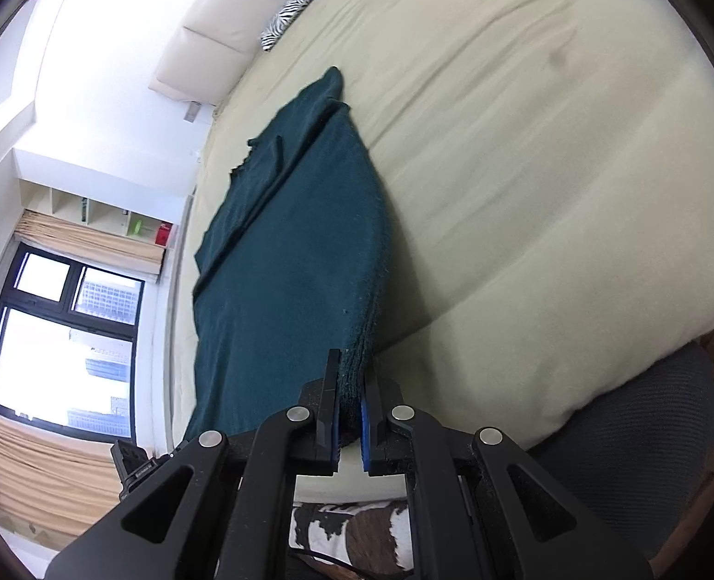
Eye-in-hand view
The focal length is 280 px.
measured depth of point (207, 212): 83 cm
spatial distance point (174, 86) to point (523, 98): 242 cm
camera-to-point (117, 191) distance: 172 cm
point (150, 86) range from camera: 138 cm
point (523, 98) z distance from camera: 14 cm
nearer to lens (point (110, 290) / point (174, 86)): point (174, 86)
